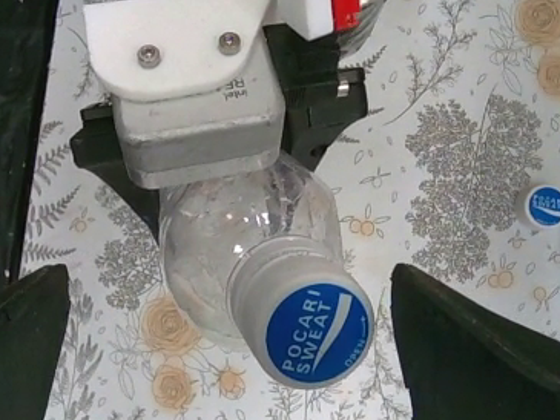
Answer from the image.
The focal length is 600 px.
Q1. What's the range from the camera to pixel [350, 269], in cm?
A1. 40.5 cm

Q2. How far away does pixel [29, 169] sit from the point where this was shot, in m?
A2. 0.407 m

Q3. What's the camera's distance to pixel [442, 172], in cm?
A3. 41.1 cm

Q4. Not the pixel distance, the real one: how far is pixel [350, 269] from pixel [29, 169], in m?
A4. 0.231 m

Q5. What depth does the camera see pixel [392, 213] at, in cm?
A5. 40.8 cm

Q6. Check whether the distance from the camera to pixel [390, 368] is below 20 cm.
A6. nope

